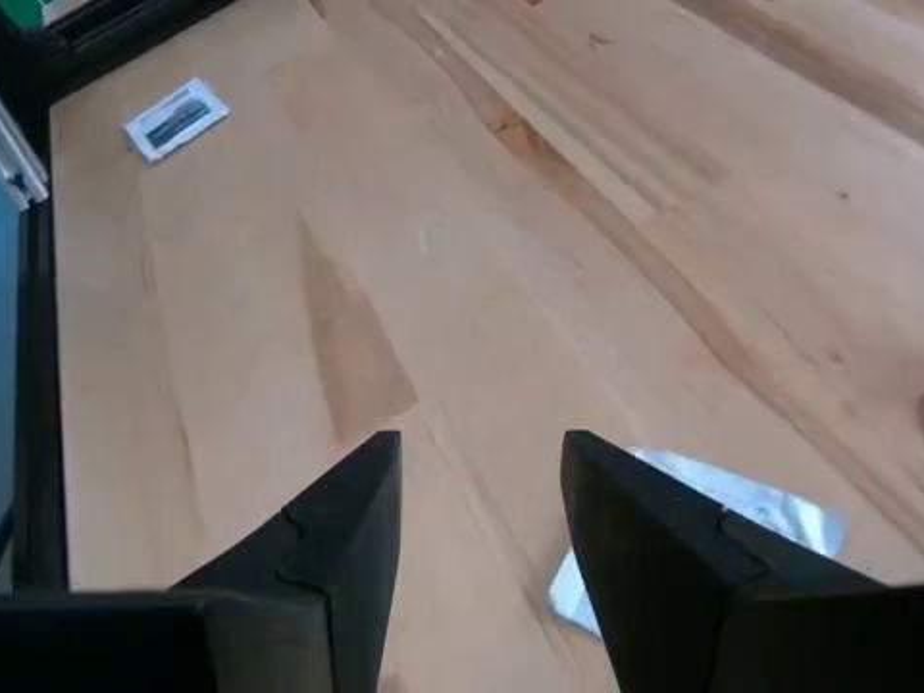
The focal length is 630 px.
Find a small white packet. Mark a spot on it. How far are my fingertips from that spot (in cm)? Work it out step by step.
Where the fingertips would meet: at (490, 454), depth ≈ 10.9 cm
Small white packet: at (181, 116), depth ≈ 34.8 cm
Ahead = object depth - fingertip depth = 34.8 - 10.9 = 23.9 cm
Right of the fingertips ≈ -14.9 cm
Down from the fingertips ≈ -14.8 cm
Total distance = sqrt(ahead^2 + right^2 + down^2) = sqrt(23.9^2 + (-14.9)^2 + (-14.8)^2) = 31.8 cm
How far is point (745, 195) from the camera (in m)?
0.208
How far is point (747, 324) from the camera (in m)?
0.184
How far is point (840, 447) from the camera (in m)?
0.158
